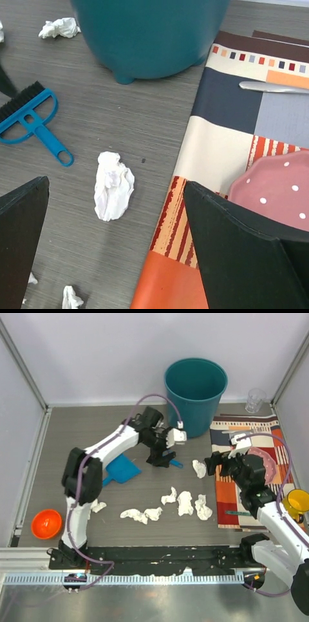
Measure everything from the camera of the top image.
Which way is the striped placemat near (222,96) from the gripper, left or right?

right

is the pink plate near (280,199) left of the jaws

no

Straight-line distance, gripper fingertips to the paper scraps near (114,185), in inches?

6.1in

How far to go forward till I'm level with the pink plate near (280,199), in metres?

0.062m

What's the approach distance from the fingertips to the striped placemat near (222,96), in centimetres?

21.0cm

